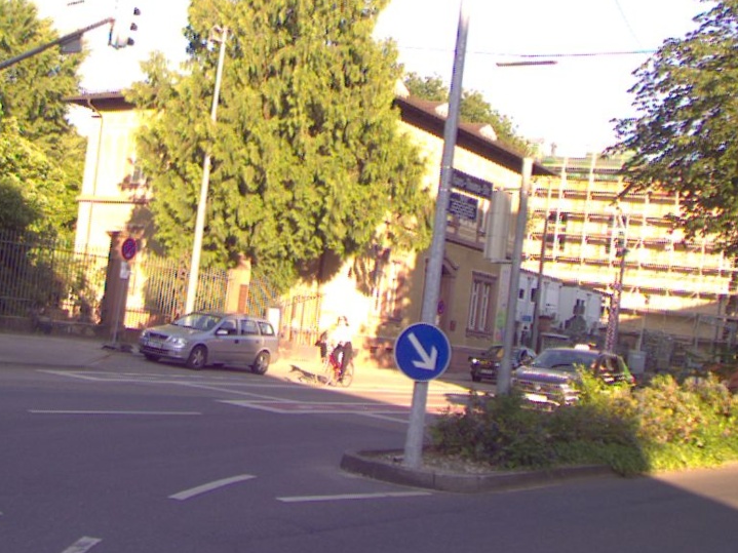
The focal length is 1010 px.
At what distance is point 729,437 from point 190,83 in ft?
69.3

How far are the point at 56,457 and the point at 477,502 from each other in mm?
3967

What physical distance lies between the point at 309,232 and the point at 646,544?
26.6 meters

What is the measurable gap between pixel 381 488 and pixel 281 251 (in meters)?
25.6

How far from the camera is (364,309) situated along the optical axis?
40.5 m

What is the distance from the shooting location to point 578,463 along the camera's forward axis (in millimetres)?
13004

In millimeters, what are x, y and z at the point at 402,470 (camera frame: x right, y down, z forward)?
(310, 1830, 10014)

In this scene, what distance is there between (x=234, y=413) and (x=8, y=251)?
50.9 ft

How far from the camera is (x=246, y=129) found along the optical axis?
32.1 m

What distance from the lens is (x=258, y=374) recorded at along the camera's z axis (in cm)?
2684

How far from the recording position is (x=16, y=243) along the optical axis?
90.5ft

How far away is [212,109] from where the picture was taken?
33543 mm

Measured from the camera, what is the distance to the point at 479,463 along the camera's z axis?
11781 millimetres

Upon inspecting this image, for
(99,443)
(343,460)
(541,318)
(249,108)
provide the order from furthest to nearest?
(541,318)
(249,108)
(343,460)
(99,443)

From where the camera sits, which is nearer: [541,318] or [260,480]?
[260,480]

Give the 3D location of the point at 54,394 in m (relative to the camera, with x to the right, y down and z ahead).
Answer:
(-4.68, 1.68, 14.57)

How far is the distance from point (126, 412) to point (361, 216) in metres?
21.5

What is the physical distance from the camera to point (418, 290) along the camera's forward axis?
44087 millimetres

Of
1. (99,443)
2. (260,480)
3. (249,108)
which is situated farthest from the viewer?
(249,108)

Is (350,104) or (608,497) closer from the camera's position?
(608,497)

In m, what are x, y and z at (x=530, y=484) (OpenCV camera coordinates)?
(1.69, 2.16, 11.13)

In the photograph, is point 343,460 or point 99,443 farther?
point 343,460

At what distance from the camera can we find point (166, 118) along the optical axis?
33.3 metres
